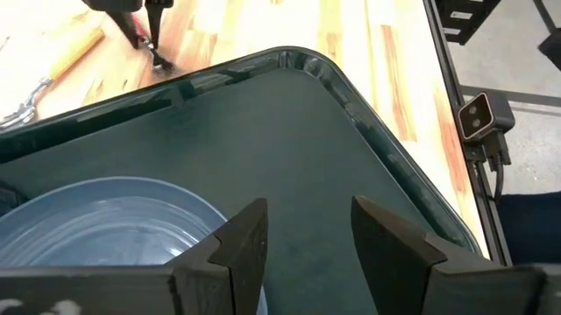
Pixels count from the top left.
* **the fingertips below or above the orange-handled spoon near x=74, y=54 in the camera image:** below
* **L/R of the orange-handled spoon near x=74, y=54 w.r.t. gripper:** left
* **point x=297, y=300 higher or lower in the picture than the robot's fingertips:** lower
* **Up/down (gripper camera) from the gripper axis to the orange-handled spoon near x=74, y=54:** up
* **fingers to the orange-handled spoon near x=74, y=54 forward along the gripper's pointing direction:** 0.277 m
